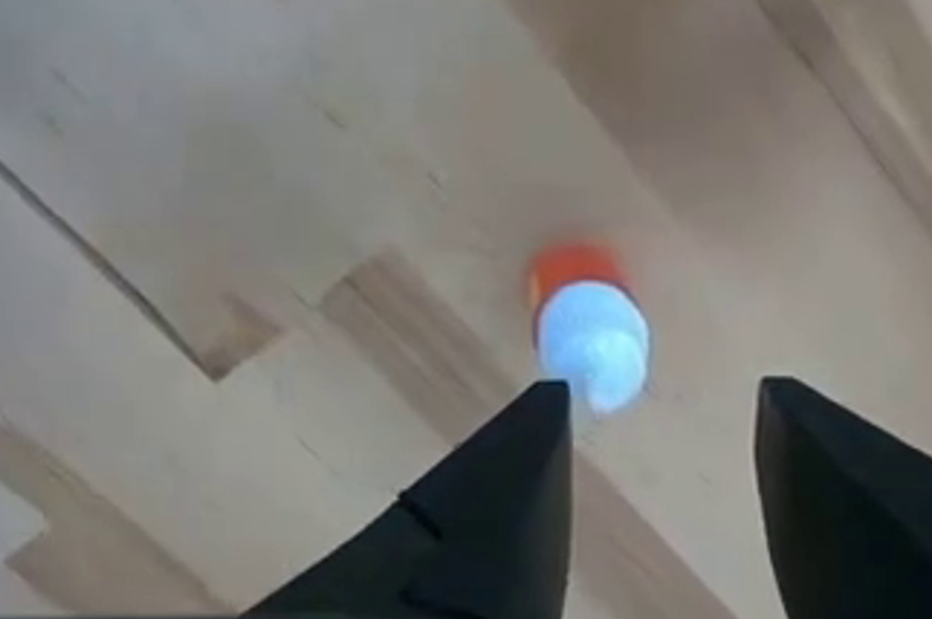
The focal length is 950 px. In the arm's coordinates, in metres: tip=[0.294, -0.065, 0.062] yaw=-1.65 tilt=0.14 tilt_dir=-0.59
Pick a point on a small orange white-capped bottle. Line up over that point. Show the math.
Small orange white-capped bottle: pixel (586, 334)
Going straight down, the gripper lands at: (636, 300)
Offset right in the image ≈ -0.010 m
Offset up in the image ≈ -0.002 m
Image right, in the arm's axes = (cos(yaw), sin(yaw)) = (cos(-1.65), sin(-1.65)) = (-0.079, -0.997)
Image up, in the arm's axes = (-sin(yaw), cos(yaw)) = (0.997, -0.079)
Move = offset right × image right + offset up × image up = -0.010 × (-0.079, -0.997) + (-0.002) × (0.997, -0.079) = (-0.001, 0.010) m
Goal = tip + move = (0.294, -0.065) + (-0.001, 0.010) = (0.293, -0.055) m
Distance to move = √((-0.001)² + 0.010²) = 0.010 m
Lined up already (within 0.02 m)? 0.010 < 0.02, so yes
